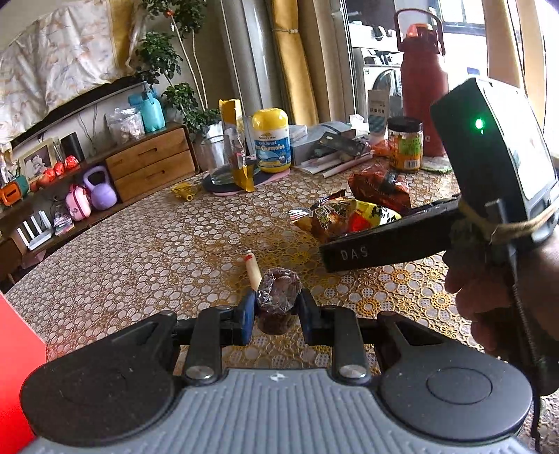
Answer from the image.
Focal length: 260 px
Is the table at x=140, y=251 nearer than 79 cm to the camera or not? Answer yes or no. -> Yes
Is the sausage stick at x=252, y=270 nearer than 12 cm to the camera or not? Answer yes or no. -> No
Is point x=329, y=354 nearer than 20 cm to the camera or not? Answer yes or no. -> Yes
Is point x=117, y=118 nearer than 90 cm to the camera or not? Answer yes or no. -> No
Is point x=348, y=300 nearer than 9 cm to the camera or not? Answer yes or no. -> No
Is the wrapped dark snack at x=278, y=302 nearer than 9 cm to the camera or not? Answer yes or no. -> No
